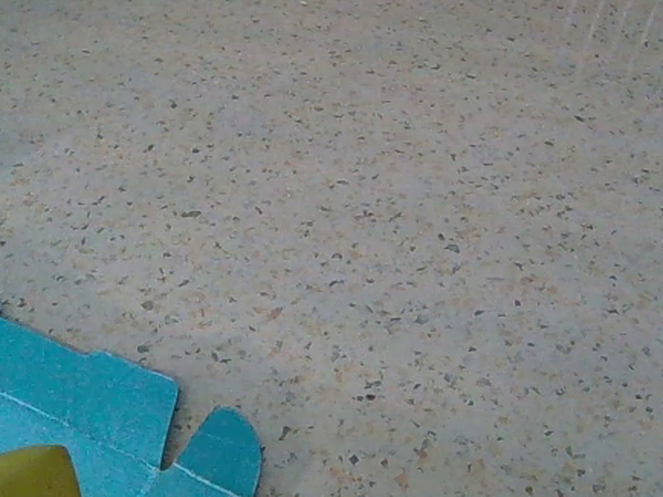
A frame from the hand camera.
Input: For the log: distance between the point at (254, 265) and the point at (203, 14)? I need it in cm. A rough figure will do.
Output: 19 centimetres
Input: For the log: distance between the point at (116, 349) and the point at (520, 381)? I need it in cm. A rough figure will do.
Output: 13 centimetres
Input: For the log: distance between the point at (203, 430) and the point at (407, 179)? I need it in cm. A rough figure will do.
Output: 13 centimetres
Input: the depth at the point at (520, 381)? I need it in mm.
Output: 186 millimetres
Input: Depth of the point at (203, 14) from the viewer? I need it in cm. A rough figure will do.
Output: 34 centimetres
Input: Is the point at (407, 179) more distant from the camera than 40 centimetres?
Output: no
